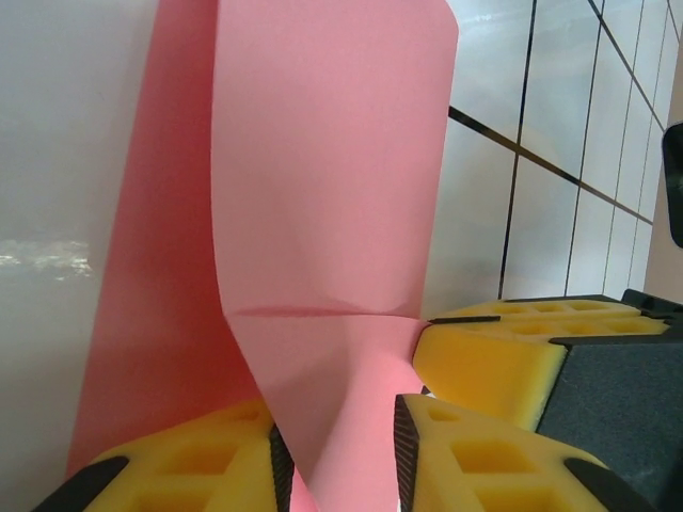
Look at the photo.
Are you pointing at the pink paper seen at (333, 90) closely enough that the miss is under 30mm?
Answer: No.
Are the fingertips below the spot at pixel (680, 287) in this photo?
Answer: Yes.
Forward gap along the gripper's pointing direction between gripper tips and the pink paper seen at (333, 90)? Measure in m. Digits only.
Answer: 0.040
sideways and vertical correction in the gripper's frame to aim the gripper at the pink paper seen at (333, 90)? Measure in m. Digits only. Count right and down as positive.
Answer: (-0.003, -0.064)
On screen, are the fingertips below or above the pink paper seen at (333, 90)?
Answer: Below.
